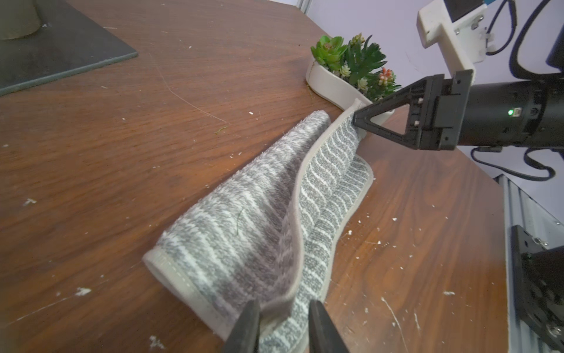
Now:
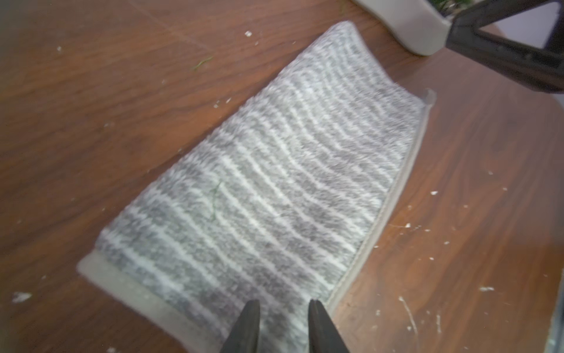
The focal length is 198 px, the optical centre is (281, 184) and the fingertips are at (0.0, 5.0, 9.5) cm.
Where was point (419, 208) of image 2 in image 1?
[385, 230]
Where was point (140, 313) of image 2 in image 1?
[183, 297]
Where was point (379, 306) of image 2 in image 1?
[366, 304]
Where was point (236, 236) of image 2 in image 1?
[251, 250]
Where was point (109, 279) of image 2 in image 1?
[166, 266]
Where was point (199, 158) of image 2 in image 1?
[229, 191]
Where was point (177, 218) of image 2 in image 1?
[213, 230]
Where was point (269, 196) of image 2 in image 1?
[275, 223]
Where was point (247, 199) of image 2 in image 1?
[260, 223]
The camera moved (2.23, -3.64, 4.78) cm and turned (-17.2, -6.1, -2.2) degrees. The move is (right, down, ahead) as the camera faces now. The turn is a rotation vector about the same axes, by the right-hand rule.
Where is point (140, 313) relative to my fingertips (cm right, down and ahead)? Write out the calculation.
Match in image 1: (183, 297)
Lens distortion: small
Corrected for the turn = (183, 297) rotated by (17.2, 6.1, 2.2) degrees = (214, 222)
Shift in y = 222 - 313 = -91 px
Pixels from centre = 222 - 184 = 38 px
Depth = (focal length · move down - pixels from centre · move ahead) / shift = (198 · (-3.64) - 38 · 4.78) / (-91) = (-720.72 - 181.64) / (-91) = -902.36 / (-91) = 9.9 cm
Right of the camera ≈ -7.1 cm
Down from the camera ≈ 6.1 cm
From the fingertips = (right, down, depth) - fingertips = (-7.1, 6.1, 9.9) - (0.0, 5.0, 9.5) = (-7.1, 1.1, 0.4) cm
Between the fingers? no
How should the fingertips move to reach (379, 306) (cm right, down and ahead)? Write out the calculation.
Match in image 1: (366, 304)
Lens distortion: small
Corrected for the turn = (366, 304) rotated by (17.2, 6.1, 2.2) degrees = (376, 240)
Shift in y = 240 - 306 = -66 px
Pixels from centre = 240 - 184 = 56 px
Depth = (focal length · move down - pixels from centre · move ahead) / shift = (198 · (-3.64) - 56 · 4.78) / (-66) = (-720.72 - 267.68) / (-66) = -988.4 / (-66) = 15.0 cm
Right of the camera ≈ 7.4 cm
Down from the camera ≈ 8.6 cm
From the fingertips = (right, down, depth) - fingertips = (7.4, 8.6, 15.0) - (0.0, 5.0, 9.5) = (7.4, 3.6, 5.5) cm
Between the fingers? no
